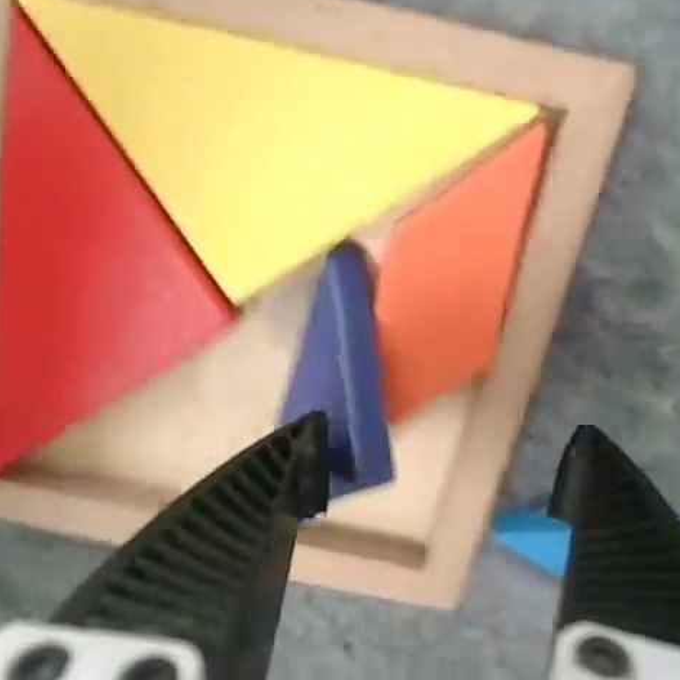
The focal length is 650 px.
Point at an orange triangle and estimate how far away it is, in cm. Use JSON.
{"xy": [461, 289], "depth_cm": 12.8}
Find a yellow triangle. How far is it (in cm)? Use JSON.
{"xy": [266, 158], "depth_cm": 12.4}
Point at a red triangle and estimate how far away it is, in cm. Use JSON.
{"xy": [70, 260], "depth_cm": 12.9}
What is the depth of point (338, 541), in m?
0.15
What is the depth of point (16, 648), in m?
0.07
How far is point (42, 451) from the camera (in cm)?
14.9
